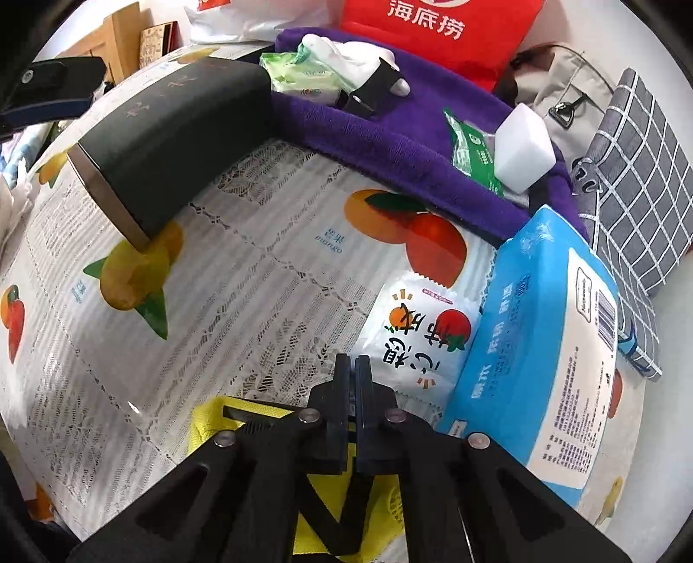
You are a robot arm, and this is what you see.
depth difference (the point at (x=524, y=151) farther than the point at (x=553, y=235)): 3.7 centimeters
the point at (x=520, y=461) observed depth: 6.8 centimeters
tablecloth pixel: (x=260, y=277)
